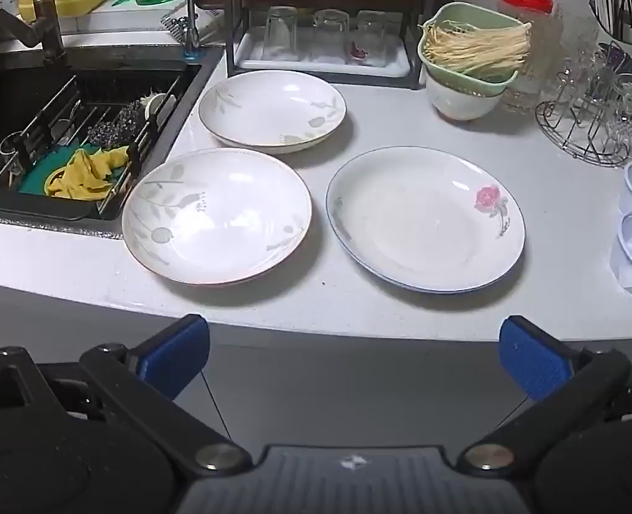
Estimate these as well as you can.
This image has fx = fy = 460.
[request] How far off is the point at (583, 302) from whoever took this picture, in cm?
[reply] Close to 41.0 centimetres.
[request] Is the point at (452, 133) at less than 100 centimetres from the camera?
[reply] yes
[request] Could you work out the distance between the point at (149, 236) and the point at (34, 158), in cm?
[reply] Roughly 36.7 centimetres.
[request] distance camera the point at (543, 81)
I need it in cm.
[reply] 59.3 centimetres.
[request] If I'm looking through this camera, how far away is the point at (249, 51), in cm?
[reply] 68.7 centimetres from the camera.
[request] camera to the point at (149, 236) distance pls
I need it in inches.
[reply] 16.8 inches from the camera.
